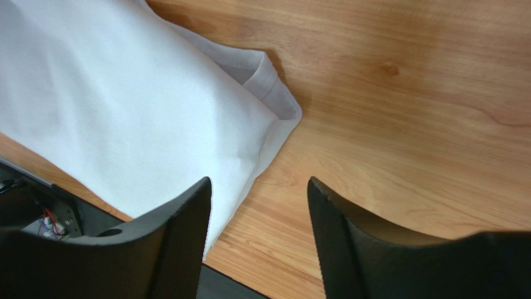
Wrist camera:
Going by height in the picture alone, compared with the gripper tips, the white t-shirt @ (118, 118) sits higher.
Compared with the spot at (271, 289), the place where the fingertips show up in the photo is higher.
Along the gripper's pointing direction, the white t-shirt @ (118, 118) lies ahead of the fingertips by 71 mm.
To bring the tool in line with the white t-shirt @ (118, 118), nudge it left.
